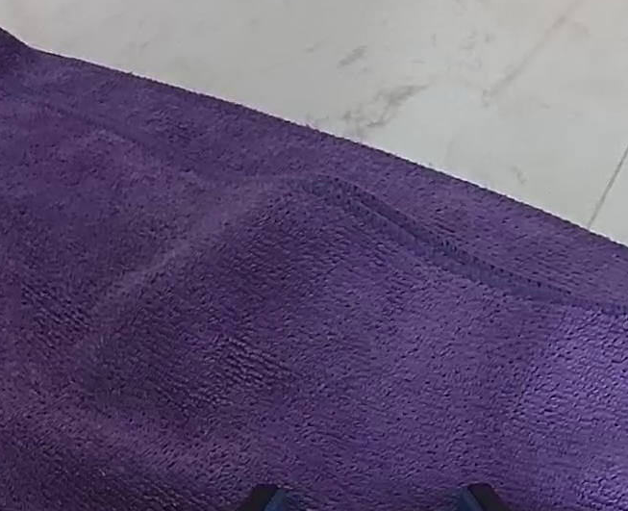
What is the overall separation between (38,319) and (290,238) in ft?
0.26

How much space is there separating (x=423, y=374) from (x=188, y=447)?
6.2 centimetres

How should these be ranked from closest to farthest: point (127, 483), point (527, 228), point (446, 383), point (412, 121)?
point (127, 483)
point (446, 383)
point (527, 228)
point (412, 121)

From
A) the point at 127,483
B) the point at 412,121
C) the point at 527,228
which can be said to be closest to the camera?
the point at 127,483

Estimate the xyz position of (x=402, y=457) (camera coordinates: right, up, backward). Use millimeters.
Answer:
(21, -49, -169)

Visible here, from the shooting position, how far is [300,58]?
280 millimetres

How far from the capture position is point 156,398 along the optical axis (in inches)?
7.32

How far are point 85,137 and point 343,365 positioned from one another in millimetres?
137

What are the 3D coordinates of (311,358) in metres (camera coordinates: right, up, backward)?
(-0.001, -0.027, -0.188)

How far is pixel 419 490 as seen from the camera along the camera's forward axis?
16.1 centimetres

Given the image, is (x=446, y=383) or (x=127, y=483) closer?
(x=127, y=483)

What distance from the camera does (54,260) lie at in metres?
0.22

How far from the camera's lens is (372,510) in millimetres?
154

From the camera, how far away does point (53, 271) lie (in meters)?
0.22

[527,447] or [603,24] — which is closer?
[527,447]

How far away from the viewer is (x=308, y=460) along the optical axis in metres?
0.17

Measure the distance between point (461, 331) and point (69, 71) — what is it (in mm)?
202

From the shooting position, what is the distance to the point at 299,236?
20.5cm

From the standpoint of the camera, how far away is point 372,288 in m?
0.20

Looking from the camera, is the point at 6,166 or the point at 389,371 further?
the point at 6,166

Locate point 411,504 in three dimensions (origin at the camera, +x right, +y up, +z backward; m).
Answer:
(0.022, -0.056, -0.156)

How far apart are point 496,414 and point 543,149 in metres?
0.10

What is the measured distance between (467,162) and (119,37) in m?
0.17
